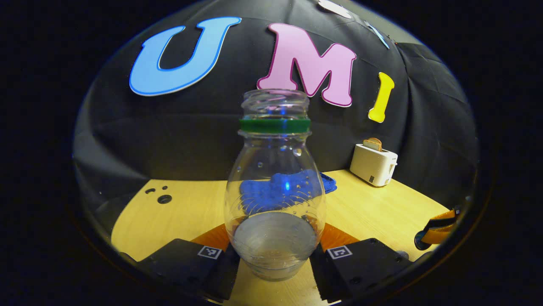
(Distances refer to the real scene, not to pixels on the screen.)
Please determine how far apart the point at <274, 150> and the point at <357, 229> are.
Approximately 28.9 cm
Please determine how far apart the point at <320, 89> and the point at <385, 139> are.
Approximately 50.9 cm
Please determine how far apart the point at <373, 190> and the point at <187, 92> are.
Approximately 67.8 cm
Estimate how far from the lens the point at <274, 150> is.
Approximately 7.3 cm
What's the distance from my viewpoint to the point at <187, 92>?
Approximately 26.8 cm
Depth estimate for the point at <320, 89>, please.
Approximately 35.3 cm
